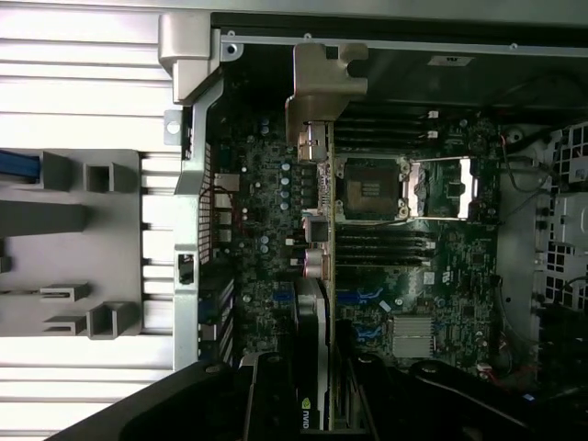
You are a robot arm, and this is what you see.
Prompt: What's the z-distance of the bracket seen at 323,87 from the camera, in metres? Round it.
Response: 0.12 m or so.

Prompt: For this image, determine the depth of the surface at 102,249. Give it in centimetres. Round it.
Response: Roughly 40 cm from the viewpoint.

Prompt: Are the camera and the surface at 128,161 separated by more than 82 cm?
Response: no

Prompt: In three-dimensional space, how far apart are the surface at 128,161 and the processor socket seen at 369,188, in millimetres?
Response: About 265 mm.

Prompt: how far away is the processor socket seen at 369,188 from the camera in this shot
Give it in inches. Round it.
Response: Maybe 15 in.

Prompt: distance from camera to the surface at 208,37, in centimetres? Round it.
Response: Close to 23 cm.

